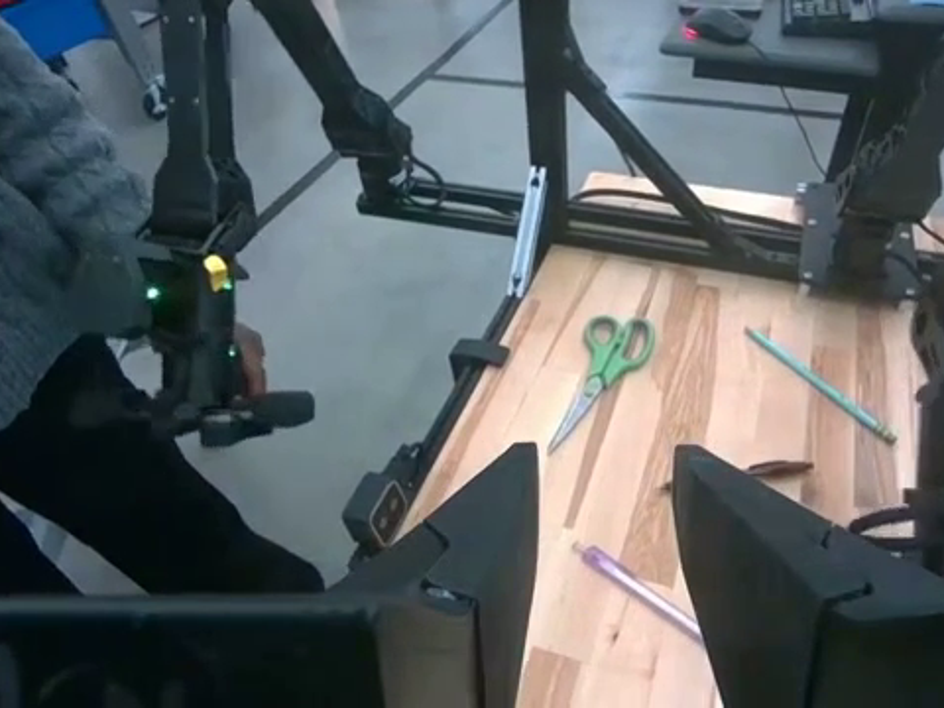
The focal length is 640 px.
The translucent purple pen sits 431 millimetres from the gripper's fingertips.
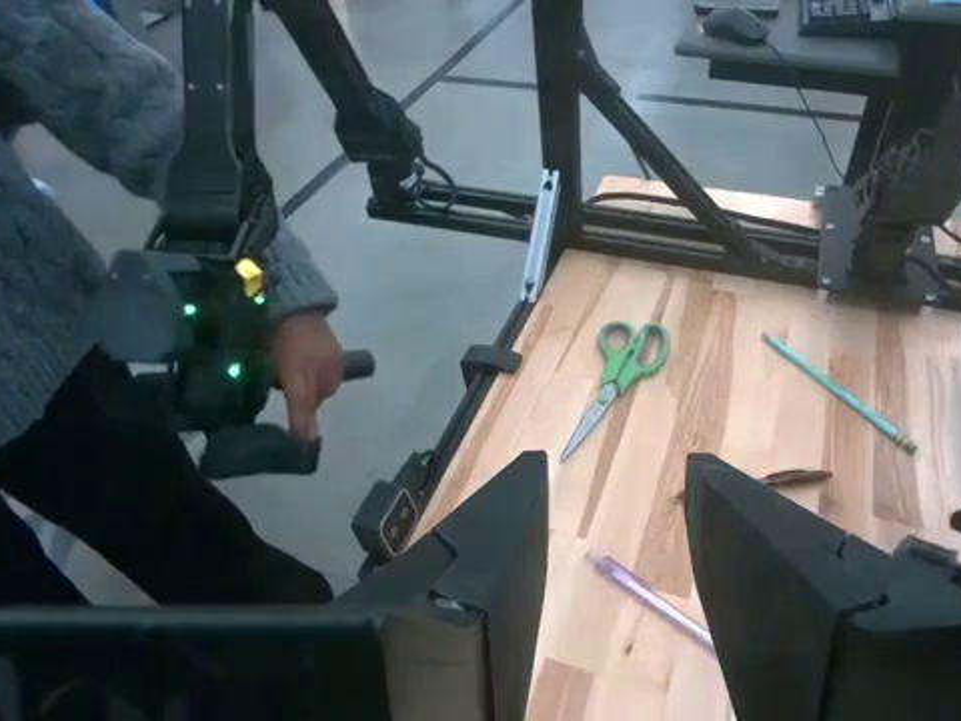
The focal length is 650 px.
The translucent purple pen sits 429 millimetres from the gripper's fingertips.
